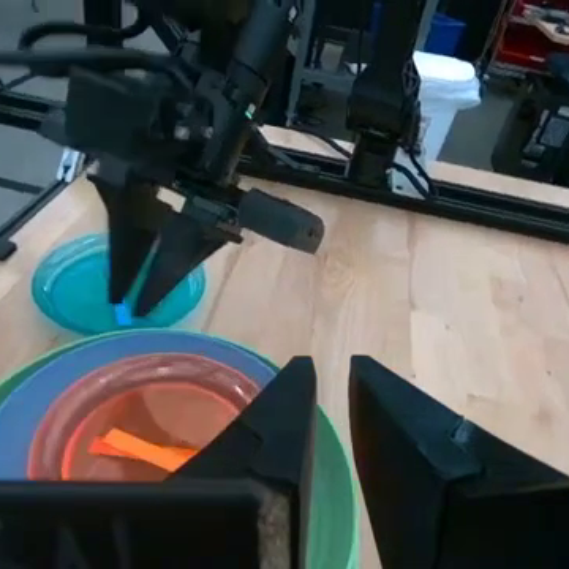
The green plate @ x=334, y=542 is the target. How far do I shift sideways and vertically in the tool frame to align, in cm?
2 cm to the right; 18 cm down.
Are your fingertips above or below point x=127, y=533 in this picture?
Above.
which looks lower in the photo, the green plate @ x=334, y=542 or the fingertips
The green plate @ x=334, y=542.
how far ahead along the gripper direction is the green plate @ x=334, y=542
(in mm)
122 mm.
